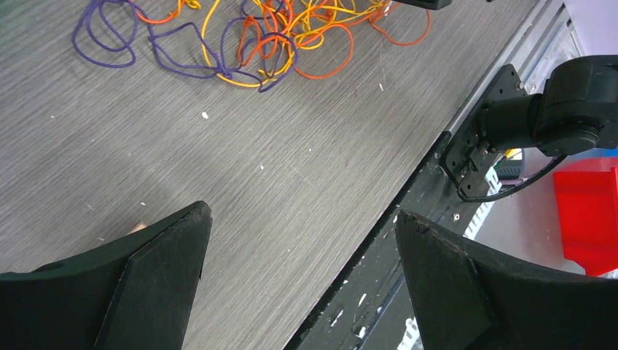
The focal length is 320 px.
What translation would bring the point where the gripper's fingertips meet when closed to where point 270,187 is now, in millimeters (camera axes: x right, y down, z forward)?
(-30, -8, 125)

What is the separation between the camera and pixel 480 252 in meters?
0.089

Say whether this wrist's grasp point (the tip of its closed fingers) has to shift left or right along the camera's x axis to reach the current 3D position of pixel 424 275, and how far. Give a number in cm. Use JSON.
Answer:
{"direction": "right", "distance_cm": 4.4}

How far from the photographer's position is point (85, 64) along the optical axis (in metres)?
0.211

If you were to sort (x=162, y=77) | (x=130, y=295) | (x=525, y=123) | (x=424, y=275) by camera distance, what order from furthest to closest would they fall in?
(x=525, y=123)
(x=162, y=77)
(x=424, y=275)
(x=130, y=295)

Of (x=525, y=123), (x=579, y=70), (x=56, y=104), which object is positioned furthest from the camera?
(x=525, y=123)

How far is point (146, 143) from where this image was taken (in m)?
0.228

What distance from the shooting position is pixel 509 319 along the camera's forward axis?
66 millimetres

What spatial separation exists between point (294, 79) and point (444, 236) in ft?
0.722

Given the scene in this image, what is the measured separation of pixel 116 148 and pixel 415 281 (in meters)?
0.210

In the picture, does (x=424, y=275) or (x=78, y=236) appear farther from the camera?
(x=78, y=236)

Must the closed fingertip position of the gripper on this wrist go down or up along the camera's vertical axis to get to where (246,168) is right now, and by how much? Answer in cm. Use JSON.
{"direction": "up", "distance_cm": 2.4}

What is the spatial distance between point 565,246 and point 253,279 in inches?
20.87

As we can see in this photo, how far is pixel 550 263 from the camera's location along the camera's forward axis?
19.62 inches

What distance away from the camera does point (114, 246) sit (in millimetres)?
91

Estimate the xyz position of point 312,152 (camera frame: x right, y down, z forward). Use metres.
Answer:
(0.003, -0.021, 0.294)

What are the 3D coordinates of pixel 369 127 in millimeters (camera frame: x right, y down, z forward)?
(63, -50, 327)

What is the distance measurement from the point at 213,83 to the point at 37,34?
0.111m

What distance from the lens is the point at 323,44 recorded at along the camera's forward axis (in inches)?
11.82

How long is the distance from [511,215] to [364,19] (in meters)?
0.342

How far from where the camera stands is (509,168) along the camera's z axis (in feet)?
1.449

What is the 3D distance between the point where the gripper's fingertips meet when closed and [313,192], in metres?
0.145

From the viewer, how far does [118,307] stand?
7.6cm

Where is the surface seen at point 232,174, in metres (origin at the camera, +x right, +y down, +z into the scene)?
(-0.062, -0.001, 0.258)

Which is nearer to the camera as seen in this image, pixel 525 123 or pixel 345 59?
pixel 345 59

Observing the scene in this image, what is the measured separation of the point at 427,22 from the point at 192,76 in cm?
28.5

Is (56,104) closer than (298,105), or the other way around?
(56,104)
